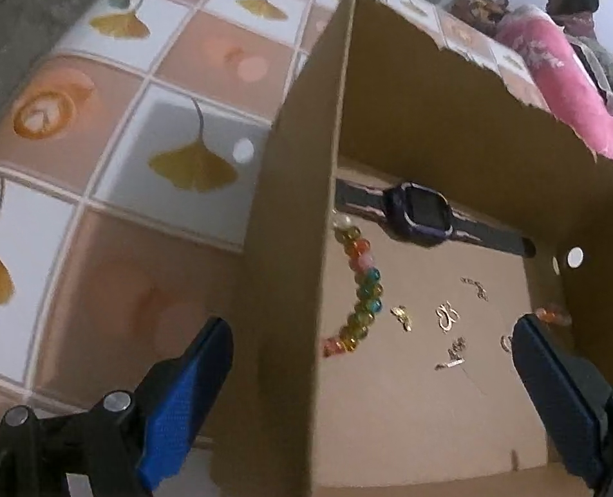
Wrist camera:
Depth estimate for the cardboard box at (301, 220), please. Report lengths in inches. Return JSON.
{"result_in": 4.6}
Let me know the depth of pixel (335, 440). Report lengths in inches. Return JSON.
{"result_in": 7.1}
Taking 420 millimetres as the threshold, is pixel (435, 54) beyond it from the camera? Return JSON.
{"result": false}
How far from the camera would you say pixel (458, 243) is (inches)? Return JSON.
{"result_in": 10.8}
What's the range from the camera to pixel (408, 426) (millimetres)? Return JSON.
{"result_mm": 198}
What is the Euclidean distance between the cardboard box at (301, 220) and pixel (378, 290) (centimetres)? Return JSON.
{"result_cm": 12.1}
